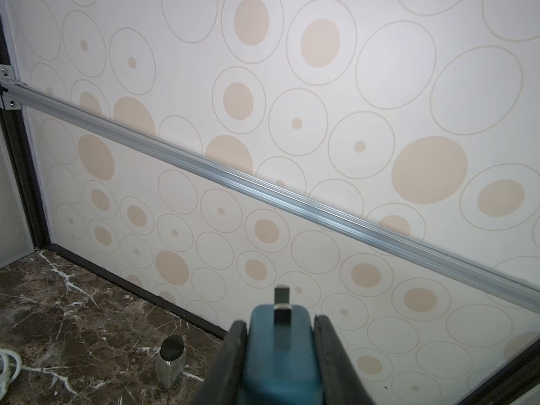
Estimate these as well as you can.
> Is the held plug at [280, 353] further back in the scene than the jar at [170, 361]?
nope
> Judging from the image, how far is the held plug at [280, 353] from the point at [481, 323] in millimeters? Reply in plain English.
Roughly 552 millimeters in a straight line.
> The point at [431, 378] and the point at [224, 104]: which of them is farther from the lens? Reply in plain English.
Looks like the point at [431, 378].
> For my depth test, please say which of the point at [492, 317] and the point at [41, 51] is the farther object. Reply in plain English.
It's the point at [41, 51].
> Of the point at [419, 314] and the point at [439, 245], which has the smaller depth? Reply in plain English.
The point at [439, 245] is the nearer one.
> distance camera the point at [481, 323]
(Unit: millimeters) Reply in plain English.
Looks like 415 millimeters.
